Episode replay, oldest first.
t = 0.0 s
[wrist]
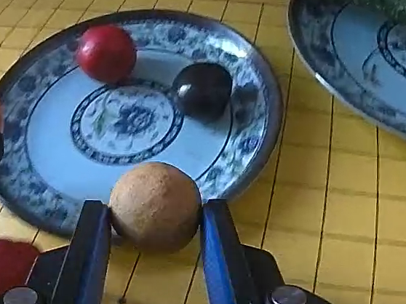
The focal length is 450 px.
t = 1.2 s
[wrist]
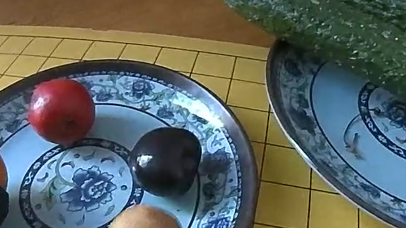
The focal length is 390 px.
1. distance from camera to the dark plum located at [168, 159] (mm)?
~148 mm.
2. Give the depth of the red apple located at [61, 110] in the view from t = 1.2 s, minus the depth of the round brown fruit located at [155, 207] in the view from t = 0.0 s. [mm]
57 mm.
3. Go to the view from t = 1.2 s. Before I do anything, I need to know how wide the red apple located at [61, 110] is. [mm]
~31 mm.
